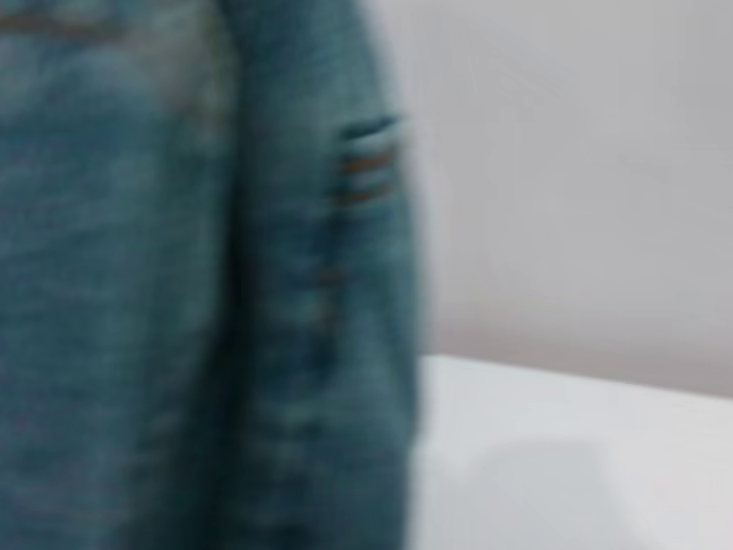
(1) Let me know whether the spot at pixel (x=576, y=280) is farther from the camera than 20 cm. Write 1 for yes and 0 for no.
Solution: 1
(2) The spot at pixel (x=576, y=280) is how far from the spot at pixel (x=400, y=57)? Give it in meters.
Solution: Around 0.126 m.
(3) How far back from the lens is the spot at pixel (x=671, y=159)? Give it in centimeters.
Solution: Roughly 33.7 cm from the viewpoint.
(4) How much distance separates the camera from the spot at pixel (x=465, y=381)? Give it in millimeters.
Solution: 406 mm.
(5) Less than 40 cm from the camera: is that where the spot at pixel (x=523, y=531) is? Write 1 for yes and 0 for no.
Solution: 1
